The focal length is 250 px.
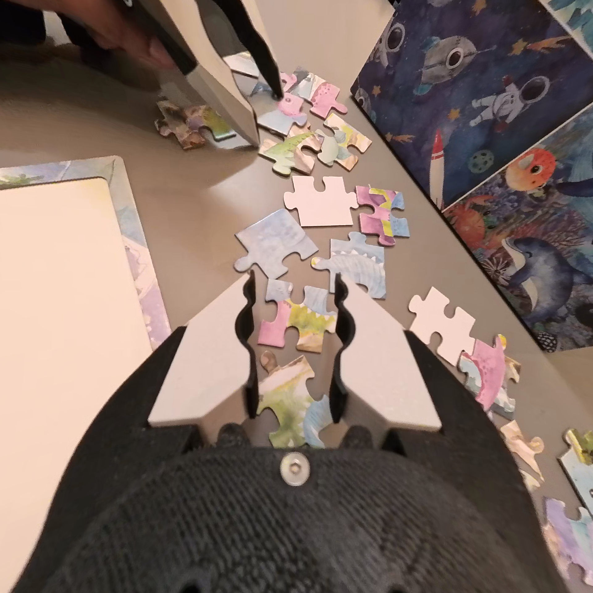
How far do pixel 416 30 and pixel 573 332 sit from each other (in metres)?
0.264

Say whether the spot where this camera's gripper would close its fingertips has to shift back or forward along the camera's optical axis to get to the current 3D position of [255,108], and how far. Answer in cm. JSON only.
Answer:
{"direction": "forward", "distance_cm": 6.4}

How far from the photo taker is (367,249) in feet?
0.670

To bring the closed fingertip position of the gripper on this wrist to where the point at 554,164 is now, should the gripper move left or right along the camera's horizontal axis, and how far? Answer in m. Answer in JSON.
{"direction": "right", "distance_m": 0.176}

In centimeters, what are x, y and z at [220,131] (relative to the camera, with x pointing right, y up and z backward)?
(-6.2, 13.5, -20.4)

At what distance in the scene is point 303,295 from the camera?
0.184 m

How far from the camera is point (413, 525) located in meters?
0.043

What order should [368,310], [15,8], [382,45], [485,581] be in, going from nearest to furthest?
[485,581] < [368,310] < [15,8] < [382,45]

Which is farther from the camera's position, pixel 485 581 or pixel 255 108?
pixel 255 108

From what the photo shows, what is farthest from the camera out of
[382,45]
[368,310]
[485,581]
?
[382,45]

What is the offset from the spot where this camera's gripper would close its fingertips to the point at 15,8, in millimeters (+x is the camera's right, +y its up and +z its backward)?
(-179, 169, -6)

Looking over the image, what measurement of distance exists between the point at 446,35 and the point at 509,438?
0.302 meters

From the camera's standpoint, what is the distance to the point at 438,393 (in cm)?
6.9

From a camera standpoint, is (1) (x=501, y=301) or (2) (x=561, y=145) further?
(1) (x=501, y=301)

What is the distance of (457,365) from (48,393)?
0.878 ft

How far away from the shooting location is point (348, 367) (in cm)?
7.6

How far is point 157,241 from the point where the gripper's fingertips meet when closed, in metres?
0.100

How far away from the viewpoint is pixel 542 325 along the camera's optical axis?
0.207 m

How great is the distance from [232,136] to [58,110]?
122 millimetres

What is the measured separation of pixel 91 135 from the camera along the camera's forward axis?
7.07 inches

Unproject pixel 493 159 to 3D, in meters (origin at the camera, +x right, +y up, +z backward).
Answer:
(0.151, 0.105, -0.190)

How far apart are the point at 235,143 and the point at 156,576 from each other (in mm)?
239

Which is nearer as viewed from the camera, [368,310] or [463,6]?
[368,310]

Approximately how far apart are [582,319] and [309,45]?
1.138ft

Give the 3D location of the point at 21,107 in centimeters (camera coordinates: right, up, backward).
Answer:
(-19.2, 13.2, -17.4)

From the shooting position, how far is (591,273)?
0.177 meters

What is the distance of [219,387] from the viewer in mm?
70
